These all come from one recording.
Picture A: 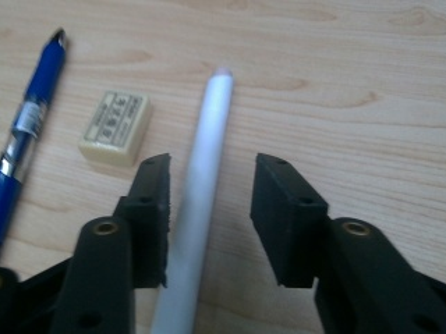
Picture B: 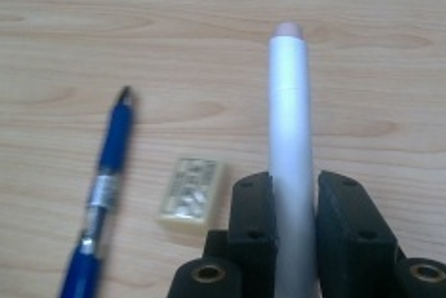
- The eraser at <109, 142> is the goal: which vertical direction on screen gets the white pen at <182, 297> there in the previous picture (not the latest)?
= up
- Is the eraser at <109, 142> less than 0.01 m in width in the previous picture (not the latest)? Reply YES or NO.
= NO.
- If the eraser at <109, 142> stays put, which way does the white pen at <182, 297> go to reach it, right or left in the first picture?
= left
